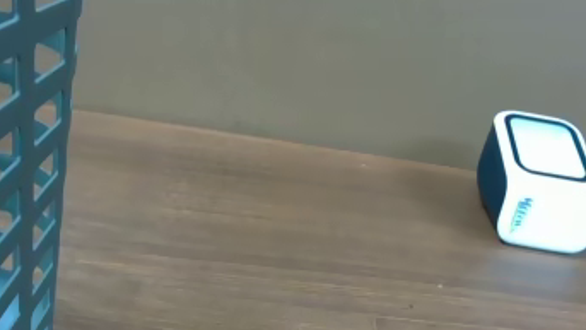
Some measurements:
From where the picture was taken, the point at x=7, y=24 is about 15.3cm away.
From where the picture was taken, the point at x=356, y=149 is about 64.7cm away.
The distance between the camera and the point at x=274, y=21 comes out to 59.1cm.
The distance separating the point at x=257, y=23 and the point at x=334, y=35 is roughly 8.2cm.
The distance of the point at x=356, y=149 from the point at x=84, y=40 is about 32.4cm.
